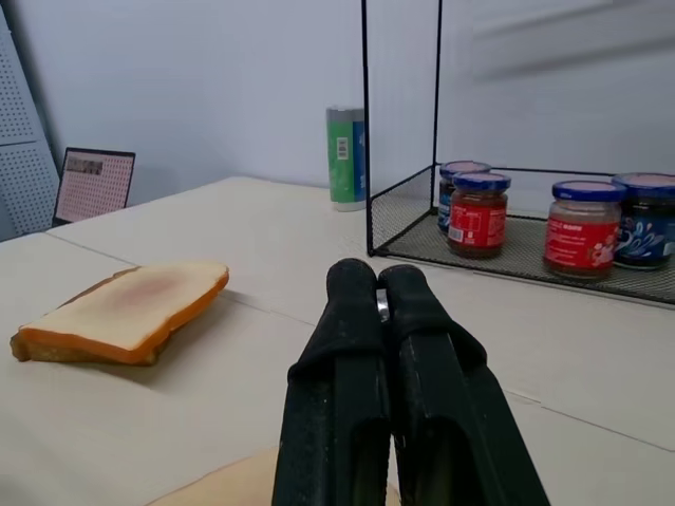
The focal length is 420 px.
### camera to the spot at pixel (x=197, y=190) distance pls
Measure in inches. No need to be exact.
31in

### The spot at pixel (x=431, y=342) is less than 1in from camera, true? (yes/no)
no

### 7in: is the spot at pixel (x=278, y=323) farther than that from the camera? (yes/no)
yes

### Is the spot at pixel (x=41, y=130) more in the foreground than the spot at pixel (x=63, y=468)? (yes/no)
no

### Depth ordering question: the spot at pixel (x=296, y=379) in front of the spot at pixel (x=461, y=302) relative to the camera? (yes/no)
yes

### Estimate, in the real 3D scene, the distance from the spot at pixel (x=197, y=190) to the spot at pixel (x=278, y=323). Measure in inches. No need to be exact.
21in

